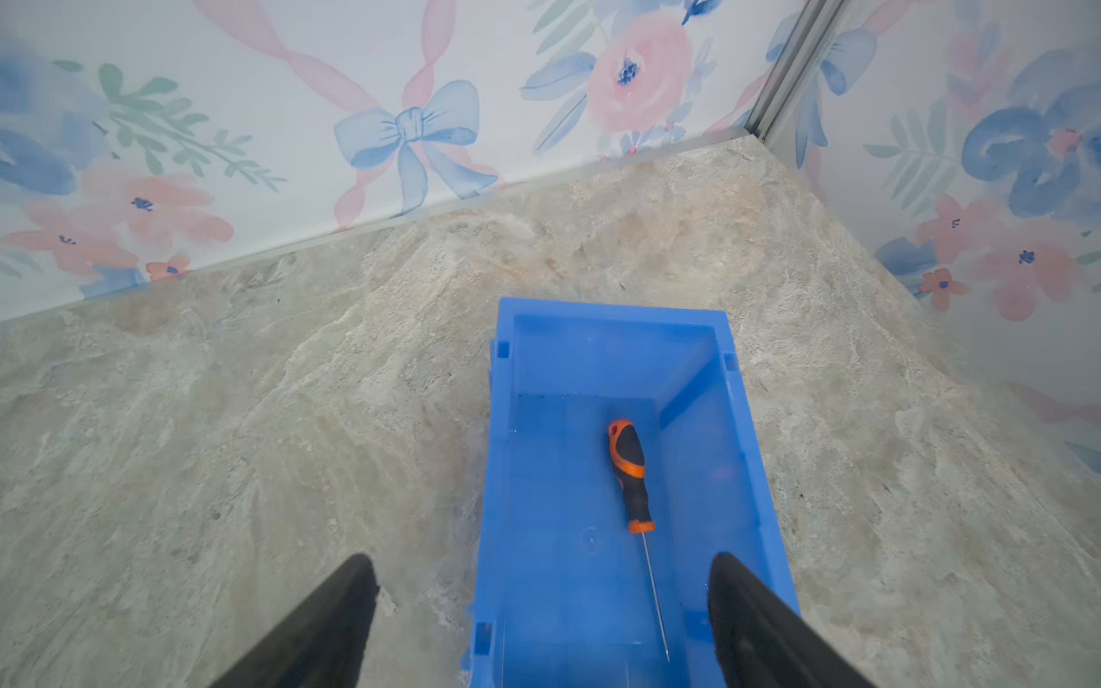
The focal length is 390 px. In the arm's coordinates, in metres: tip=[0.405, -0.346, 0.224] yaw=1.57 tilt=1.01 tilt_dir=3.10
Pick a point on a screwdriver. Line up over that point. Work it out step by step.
Screwdriver: pixel (628, 462)
Going straight down, the gripper lands at: (521, 591)
Gap right in the image ≈ 0.082 m
Gap up in the image ≈ 0.079 m
Image right, in the arm's axes = (cos(yaw), sin(yaw)) = (cos(1.57), sin(1.57)) = (0.001, 1.000)
Image up, in the arm's axes = (-sin(yaw), cos(yaw)) = (-1.000, 0.001)
Move = gap right × image right + gap up × image up = 0.082 × (0.001, 1.000) + 0.079 × (-1.000, 0.001) = (-0.079, 0.082) m
Goal = tip + move = (0.405, -0.346) + (-0.079, 0.082) = (0.326, -0.264) m
Length of the move = √((-0.079)² + 0.082²) = 0.114 m
Lined up to begin with (within 0.02 m)? 0.114 ≥ 0.02, so no
